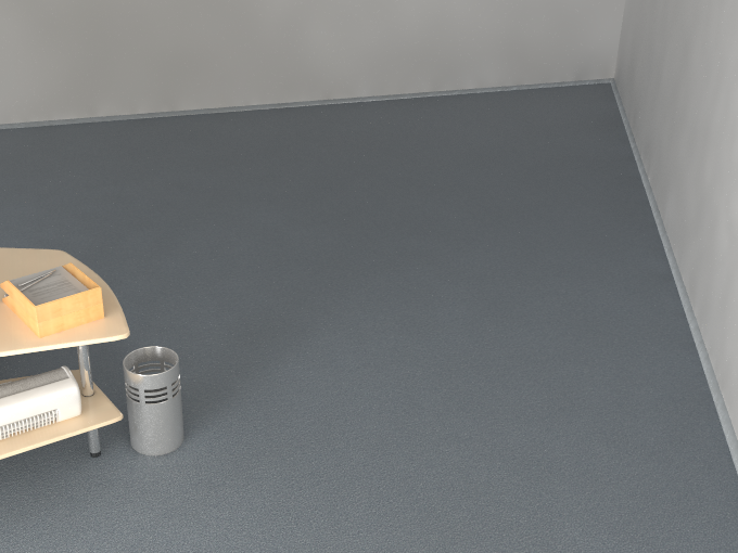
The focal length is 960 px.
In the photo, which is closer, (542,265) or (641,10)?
(542,265)

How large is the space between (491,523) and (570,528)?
277 millimetres

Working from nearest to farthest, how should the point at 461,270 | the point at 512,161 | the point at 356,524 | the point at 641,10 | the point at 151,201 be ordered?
the point at 356,524 → the point at 461,270 → the point at 151,201 → the point at 512,161 → the point at 641,10

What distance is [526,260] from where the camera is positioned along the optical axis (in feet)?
17.5

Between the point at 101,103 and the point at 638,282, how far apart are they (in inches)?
168

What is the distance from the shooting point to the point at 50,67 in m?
7.03

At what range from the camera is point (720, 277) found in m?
4.36

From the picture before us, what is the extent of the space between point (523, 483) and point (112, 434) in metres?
1.62

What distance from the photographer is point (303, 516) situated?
342cm

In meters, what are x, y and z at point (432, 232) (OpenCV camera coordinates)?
(0.37, -0.26, 5.64)

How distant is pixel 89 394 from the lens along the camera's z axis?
354 cm

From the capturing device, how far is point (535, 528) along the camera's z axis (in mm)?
3406

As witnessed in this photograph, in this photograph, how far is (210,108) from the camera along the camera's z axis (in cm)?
756

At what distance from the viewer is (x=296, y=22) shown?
7.49m

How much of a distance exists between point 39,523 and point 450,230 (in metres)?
3.07

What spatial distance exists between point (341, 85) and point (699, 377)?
4.40m

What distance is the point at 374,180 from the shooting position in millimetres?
6355

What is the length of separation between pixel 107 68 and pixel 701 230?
178 inches

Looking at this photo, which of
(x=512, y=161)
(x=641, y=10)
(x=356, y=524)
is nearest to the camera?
(x=356, y=524)

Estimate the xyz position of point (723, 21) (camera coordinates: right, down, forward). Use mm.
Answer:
(1722, -1243, 4729)

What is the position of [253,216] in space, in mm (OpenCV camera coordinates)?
(-696, -362, 5771)

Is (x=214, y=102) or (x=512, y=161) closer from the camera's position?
(x=512, y=161)
